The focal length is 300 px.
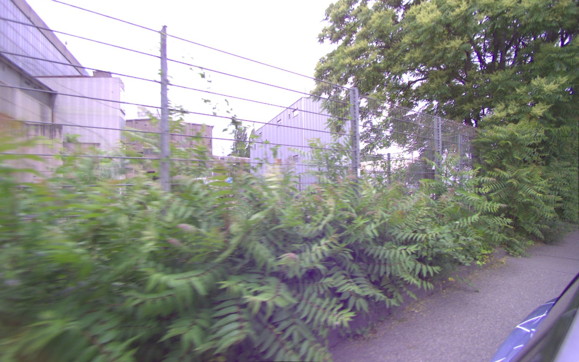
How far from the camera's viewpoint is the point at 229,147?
281 cm

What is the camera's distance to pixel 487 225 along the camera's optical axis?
5.39 m

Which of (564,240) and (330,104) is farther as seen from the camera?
(564,240)

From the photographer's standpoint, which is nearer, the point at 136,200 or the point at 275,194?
the point at 136,200

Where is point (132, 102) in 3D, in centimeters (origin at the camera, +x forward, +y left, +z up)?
(223, 114, 54)

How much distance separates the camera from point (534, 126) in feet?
20.4

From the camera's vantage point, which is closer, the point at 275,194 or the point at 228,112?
the point at 228,112

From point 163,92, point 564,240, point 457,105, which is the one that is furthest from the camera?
point 457,105

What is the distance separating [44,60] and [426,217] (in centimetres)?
507

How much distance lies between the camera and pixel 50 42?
195 centimetres

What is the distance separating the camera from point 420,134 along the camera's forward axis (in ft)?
16.8

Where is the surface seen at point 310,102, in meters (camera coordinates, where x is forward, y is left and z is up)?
(3.64, -0.30, 0.88)

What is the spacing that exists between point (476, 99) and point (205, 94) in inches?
329

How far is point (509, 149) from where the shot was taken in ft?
21.2

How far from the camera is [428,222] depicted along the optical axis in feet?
18.1

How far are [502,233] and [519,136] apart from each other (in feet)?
6.49

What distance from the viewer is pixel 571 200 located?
8.50m

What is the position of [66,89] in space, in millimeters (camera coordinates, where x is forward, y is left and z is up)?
(2004, 1464, 569)

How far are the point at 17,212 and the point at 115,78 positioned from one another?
1.13 meters

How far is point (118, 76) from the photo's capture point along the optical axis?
2.20 m

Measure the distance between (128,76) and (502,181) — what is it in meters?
7.28

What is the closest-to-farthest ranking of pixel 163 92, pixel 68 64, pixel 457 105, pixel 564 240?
1. pixel 68 64
2. pixel 163 92
3. pixel 564 240
4. pixel 457 105

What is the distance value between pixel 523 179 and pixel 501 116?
1.67m
